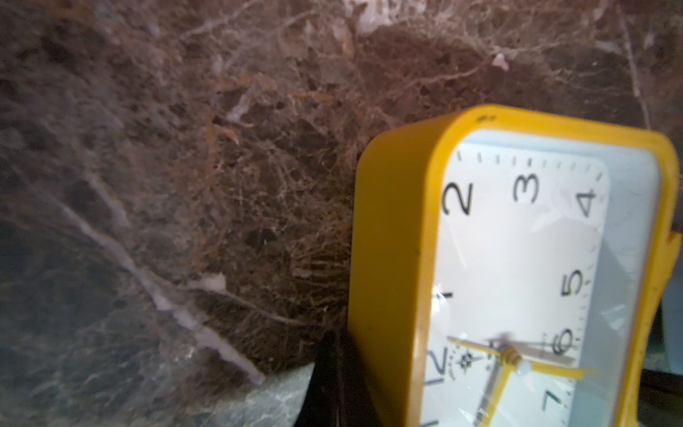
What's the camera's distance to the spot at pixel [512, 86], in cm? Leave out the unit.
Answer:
10.6
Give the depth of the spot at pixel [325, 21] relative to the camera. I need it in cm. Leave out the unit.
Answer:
8.1
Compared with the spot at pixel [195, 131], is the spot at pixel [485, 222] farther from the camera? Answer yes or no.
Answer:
yes
